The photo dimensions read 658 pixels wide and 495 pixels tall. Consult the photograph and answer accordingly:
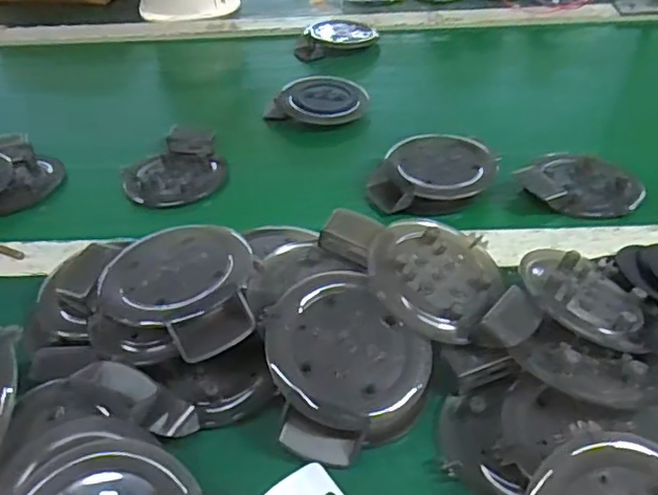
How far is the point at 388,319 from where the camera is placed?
338 millimetres

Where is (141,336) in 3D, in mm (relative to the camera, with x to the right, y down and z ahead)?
(-110, 52, 351)

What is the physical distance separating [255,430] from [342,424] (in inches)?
2.24

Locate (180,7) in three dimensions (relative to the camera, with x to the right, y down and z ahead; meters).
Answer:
(-0.199, -0.322, 0.803)

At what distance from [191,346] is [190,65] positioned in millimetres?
646

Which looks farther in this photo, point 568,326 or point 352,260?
point 352,260

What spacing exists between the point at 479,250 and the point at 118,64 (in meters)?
0.692

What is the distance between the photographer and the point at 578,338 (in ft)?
1.105

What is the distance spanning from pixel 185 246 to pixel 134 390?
0.312 feet

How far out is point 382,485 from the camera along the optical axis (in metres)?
0.301

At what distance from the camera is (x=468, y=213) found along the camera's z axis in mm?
502

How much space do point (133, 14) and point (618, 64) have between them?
666mm

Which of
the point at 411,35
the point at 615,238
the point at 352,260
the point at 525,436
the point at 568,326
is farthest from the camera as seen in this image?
the point at 411,35

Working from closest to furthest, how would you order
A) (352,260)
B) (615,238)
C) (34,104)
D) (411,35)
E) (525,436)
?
(525,436), (352,260), (615,238), (411,35), (34,104)

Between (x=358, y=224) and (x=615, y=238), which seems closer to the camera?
(x=358, y=224)

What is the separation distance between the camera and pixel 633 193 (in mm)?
481

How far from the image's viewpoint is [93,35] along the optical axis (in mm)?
763

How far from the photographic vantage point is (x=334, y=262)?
0.375 metres

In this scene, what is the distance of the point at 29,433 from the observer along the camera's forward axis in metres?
0.305

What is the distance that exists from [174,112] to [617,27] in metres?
0.623

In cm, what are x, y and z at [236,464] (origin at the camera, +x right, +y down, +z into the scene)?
(-4.9, 11.4, 31.5)

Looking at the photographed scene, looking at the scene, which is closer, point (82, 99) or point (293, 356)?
point (293, 356)

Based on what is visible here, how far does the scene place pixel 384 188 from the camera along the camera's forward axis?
49.2 centimetres
